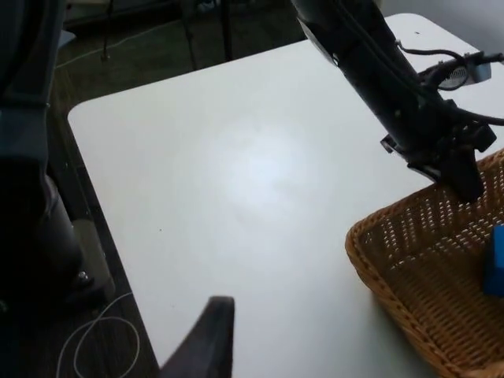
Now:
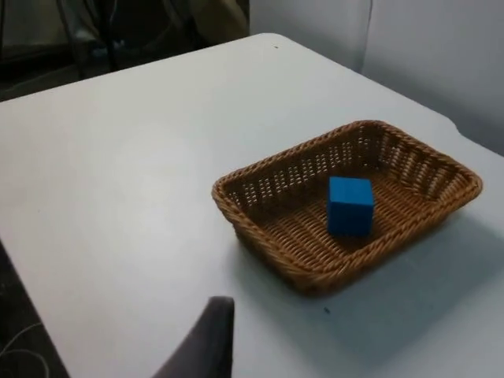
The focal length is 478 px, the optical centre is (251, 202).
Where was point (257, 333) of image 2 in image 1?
out of view
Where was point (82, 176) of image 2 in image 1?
[202, 191]
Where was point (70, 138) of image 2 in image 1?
[190, 143]
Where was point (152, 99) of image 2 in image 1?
[275, 98]
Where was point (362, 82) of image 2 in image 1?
out of view
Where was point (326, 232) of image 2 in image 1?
[482, 296]
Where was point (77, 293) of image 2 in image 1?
hidden
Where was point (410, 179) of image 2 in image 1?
out of view
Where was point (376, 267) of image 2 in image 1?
out of view
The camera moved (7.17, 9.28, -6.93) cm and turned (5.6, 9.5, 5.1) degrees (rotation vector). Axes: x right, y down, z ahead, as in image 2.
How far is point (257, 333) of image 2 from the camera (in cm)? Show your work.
Same point in image 1: out of view, so can't triangulate
Depth by eye ≈ 49.0 cm
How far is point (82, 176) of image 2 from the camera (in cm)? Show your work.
Same point in image 1: (202, 191)
Lens distortion: small
Without the rotation = (202, 191) rotated by (-5.6, -9.5, -5.1) degrees = (121, 246)
Parallax in y = 246 − 176 = 70 px
Pixels from centre = 246 − 202 = 44 px
Depth = (focal length × move down − pixels from centre × move ahead) ÷ parallax = (478 × 9.28 − 44 × (-6.93)) ÷ 70 = (4435.84 − (-304.92)) ÷ 70 = 4740.76 ÷ 70 = 67.7 cm
